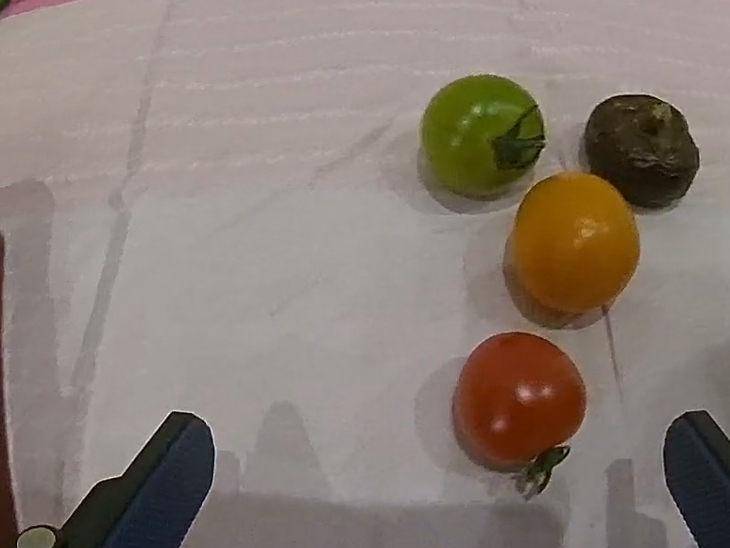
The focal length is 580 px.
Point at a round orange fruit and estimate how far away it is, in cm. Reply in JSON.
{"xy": [572, 241], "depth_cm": 14.4}
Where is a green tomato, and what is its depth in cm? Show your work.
Location: (483, 132)
Opposite edges: (420, 137), (545, 137)
Size in pixels = 545 - 420 = 125 px
True size ≈ 3.6 cm
Distance = focal length × true size / size in pixels = 580 × 3.6 / 125 = 16.7 cm
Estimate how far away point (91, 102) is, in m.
0.20
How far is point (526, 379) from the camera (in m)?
0.13
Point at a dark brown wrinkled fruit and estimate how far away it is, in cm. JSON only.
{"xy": [640, 151], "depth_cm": 17.2}
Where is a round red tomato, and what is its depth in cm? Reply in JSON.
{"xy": [517, 399], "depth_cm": 12.7}
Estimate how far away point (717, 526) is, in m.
0.08
